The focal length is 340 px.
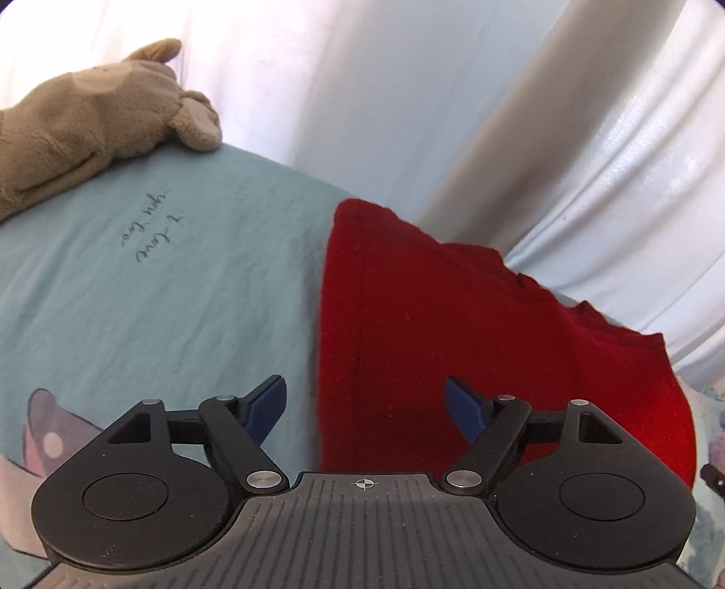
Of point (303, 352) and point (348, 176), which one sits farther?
point (348, 176)

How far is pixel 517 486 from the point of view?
55 millimetres

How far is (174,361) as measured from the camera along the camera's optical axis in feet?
0.596

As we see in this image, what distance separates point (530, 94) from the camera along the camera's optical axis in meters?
0.264

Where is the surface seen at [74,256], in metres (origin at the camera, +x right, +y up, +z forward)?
(-0.229, 0.034, 0.192)

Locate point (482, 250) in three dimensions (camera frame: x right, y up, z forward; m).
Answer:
(0.125, 0.052, 0.342)

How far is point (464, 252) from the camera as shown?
315 millimetres

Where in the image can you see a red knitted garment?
[476, 326]

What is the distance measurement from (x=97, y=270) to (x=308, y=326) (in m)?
0.171

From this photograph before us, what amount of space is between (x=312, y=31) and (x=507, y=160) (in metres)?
0.262

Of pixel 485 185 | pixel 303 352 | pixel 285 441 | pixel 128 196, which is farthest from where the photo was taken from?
pixel 485 185

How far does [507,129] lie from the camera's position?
0.986 feet

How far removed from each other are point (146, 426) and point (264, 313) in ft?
0.504

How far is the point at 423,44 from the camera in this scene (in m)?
0.272

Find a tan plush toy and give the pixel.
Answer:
(91, 118)

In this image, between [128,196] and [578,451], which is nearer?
[578,451]

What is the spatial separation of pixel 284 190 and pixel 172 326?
0.625 feet

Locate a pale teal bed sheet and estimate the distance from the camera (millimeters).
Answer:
(159,295), 206 millimeters

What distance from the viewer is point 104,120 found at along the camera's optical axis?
224mm

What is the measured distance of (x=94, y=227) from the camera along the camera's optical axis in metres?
0.216
